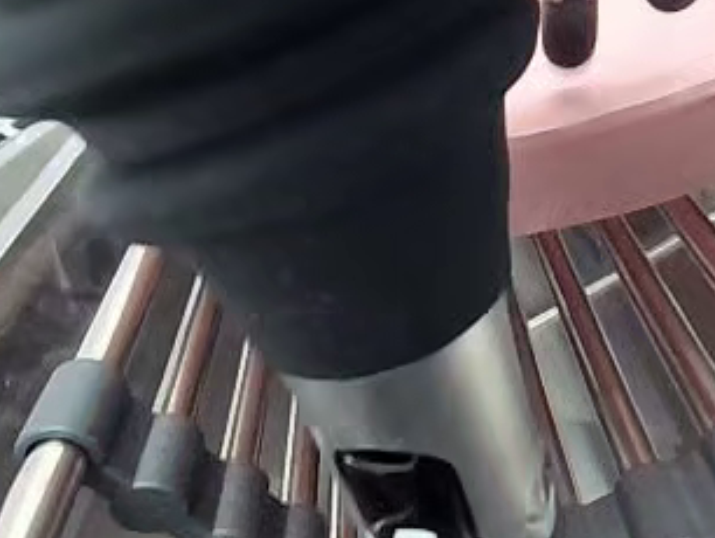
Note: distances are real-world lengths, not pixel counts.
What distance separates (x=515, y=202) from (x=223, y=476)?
6.3cm

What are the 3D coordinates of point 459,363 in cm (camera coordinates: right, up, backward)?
(1.0, -0.9, -6.6)

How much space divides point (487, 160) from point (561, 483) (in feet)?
0.201

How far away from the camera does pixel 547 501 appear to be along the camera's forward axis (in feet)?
0.266

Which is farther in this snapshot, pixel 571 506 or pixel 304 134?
pixel 571 506

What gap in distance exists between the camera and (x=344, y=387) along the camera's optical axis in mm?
66

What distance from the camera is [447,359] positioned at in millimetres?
65

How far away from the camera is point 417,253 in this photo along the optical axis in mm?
59

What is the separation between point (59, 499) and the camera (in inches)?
3.42

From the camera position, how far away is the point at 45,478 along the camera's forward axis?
0.089 m

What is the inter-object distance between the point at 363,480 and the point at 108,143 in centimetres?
4.0

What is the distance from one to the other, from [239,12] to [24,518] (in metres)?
0.062

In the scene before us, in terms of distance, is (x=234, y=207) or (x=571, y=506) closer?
(x=234, y=207)

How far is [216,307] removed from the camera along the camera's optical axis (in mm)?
124

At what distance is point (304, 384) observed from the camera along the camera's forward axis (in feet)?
0.222

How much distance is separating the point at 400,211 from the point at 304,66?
0.014 metres

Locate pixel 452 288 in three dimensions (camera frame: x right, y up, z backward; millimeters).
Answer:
(8, -2, -61)

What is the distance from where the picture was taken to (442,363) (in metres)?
0.065

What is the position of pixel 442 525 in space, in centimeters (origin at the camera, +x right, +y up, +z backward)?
(0.9, -2.7, -7.5)
